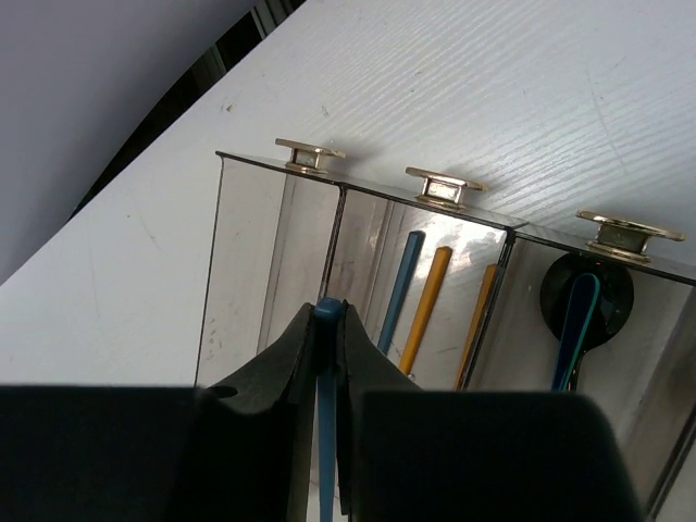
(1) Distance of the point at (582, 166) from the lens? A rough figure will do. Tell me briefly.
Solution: The point at (582, 166) has a depth from the camera of 8 in.
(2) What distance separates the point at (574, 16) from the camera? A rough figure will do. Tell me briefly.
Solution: Along the camera's viewing axis, the point at (574, 16) is 8 in out.
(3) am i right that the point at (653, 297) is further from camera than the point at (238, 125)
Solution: no
